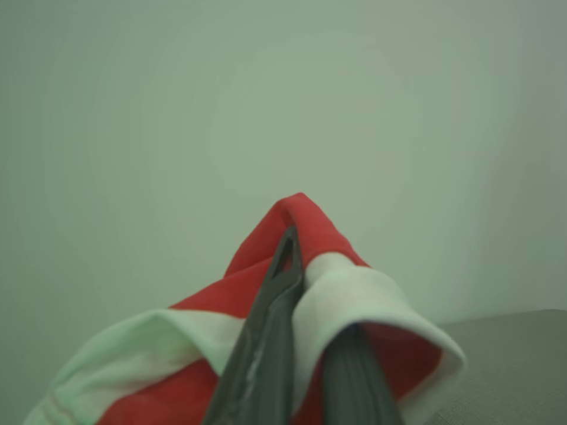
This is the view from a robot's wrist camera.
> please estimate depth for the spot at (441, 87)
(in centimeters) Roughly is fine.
69 cm
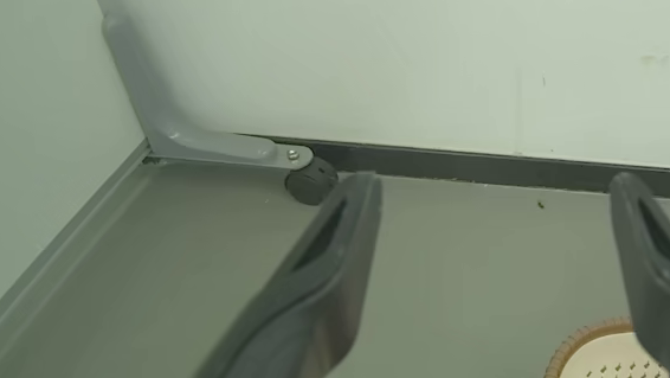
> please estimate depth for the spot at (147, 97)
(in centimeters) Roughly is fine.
79 cm
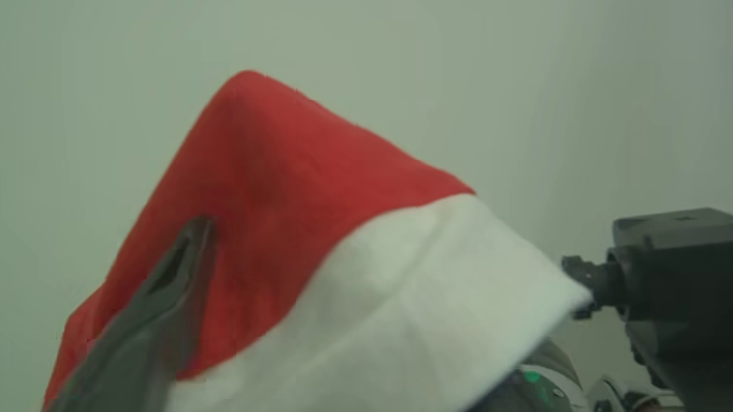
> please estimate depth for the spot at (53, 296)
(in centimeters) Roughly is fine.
48 cm
